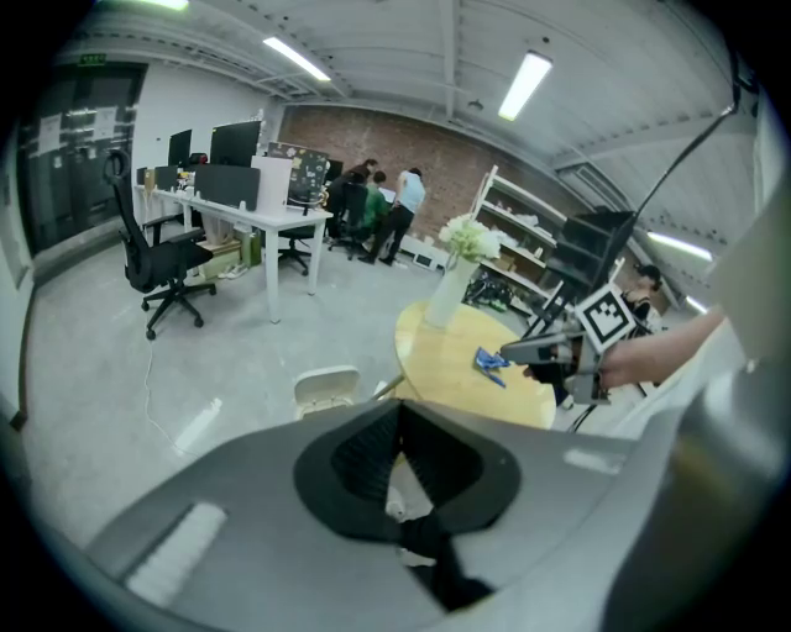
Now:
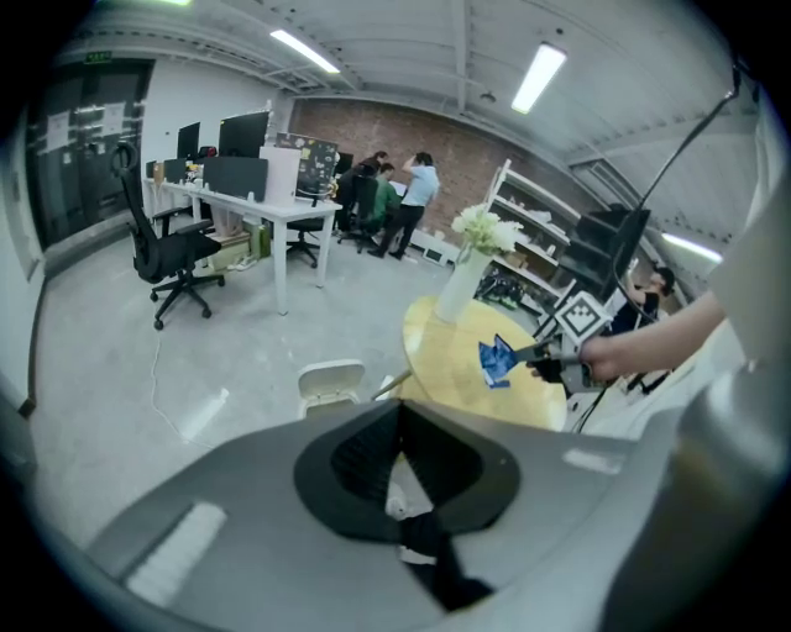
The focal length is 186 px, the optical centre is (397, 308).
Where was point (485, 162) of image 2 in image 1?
[472, 168]
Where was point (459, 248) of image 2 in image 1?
[448, 253]
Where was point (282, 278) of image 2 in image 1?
[274, 285]
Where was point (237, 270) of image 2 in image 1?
[228, 279]
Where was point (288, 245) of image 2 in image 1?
[279, 252]
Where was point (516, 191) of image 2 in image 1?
[503, 196]
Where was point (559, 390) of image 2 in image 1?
[549, 390]
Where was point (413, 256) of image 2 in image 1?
[403, 261]
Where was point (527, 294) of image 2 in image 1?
[516, 296]
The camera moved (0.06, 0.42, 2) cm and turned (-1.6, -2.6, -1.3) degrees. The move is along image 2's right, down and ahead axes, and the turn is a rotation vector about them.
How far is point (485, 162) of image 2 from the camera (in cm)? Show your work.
Match in image 1: (472, 168)
Lens distortion: too large to triangulate
Estimated depth: about 259.9 cm
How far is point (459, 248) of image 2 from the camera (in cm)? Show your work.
Match in image 1: (448, 253)
Lens distortion: small
Without the rotation = (448, 253) rotated by (1.6, 2.6, 1.3) degrees = (459, 248)
Shift in x = 459 - 459 = 0 px, too small to triangulate
Estimated depth: about 345.2 cm
